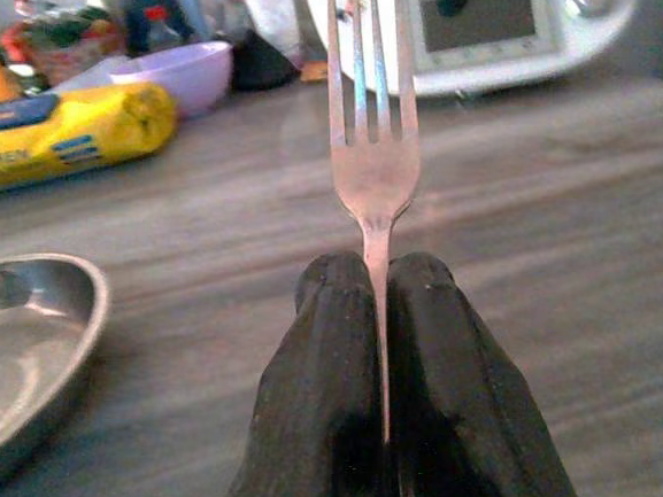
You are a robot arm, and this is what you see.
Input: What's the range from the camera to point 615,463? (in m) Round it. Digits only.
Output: 0.13
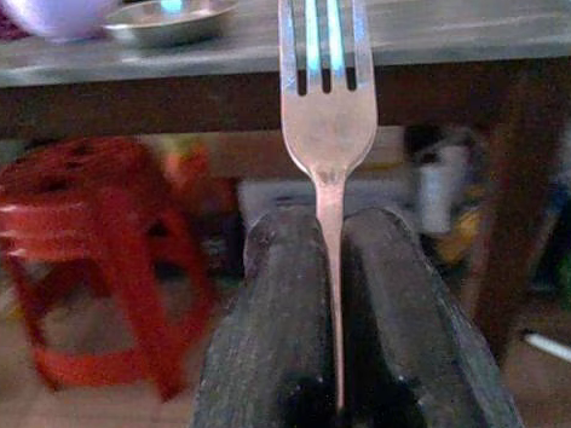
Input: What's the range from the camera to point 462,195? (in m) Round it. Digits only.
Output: 1.01
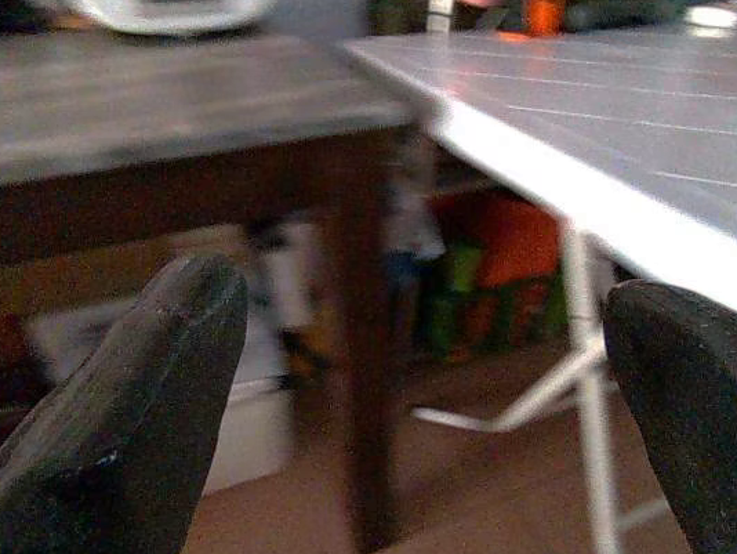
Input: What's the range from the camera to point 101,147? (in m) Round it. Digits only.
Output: 0.44
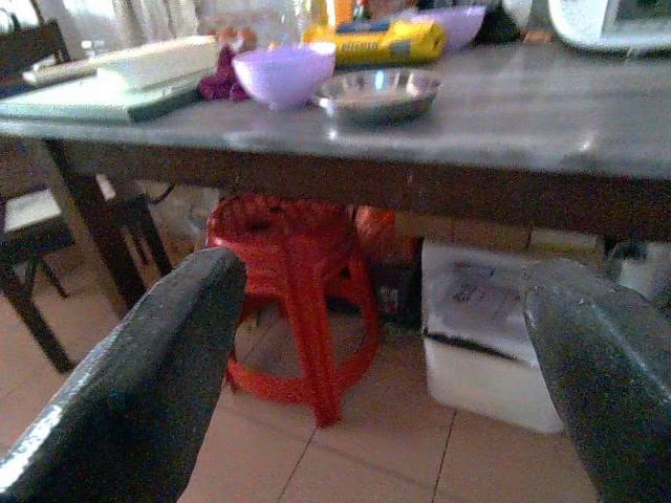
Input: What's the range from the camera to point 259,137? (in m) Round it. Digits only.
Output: 0.48
